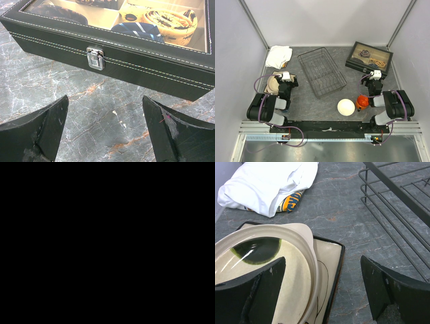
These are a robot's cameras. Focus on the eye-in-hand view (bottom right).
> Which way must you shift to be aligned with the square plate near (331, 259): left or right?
right
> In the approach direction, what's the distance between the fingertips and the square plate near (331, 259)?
approx. 3.4 cm
